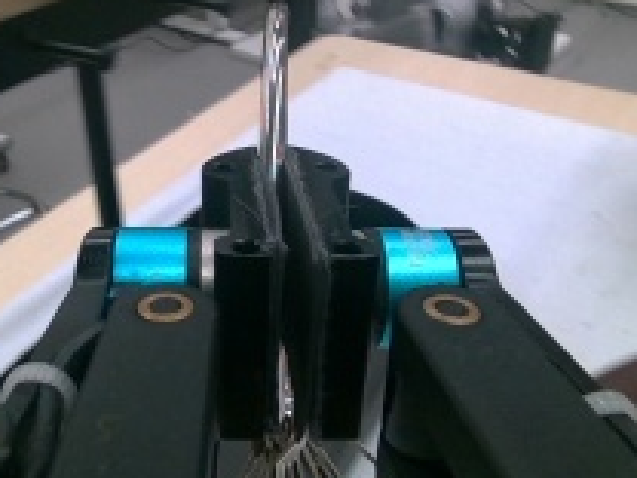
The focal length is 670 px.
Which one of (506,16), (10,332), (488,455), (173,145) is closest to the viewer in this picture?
(488,455)

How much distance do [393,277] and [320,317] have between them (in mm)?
11

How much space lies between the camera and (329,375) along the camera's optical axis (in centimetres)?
8.8

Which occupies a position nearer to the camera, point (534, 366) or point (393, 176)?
point (534, 366)

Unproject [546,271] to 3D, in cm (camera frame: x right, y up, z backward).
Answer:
(13.2, -1.8, -42.0)

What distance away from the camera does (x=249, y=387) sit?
8.8cm

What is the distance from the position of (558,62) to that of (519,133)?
5.707ft

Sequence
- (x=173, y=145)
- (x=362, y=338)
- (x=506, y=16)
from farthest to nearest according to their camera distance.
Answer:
(x=506, y=16), (x=173, y=145), (x=362, y=338)

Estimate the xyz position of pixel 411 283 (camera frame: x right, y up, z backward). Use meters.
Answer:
(0.011, -0.006, -0.089)

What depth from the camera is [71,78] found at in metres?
2.02

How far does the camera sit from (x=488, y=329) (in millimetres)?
75

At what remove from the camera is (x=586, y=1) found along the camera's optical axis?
2551mm

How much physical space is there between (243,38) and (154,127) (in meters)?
0.64

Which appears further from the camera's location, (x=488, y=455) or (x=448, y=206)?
(x=448, y=206)

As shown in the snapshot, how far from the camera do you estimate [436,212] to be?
46.2cm

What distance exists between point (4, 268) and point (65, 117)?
1.54 meters

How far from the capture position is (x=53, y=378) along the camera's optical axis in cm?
6.8

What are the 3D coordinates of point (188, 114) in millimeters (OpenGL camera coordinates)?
(-375, 355, -1860)

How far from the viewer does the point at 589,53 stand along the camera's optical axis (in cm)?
218.7

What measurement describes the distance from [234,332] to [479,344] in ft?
0.10

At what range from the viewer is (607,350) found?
1.221 feet

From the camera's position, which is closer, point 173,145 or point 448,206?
point 448,206
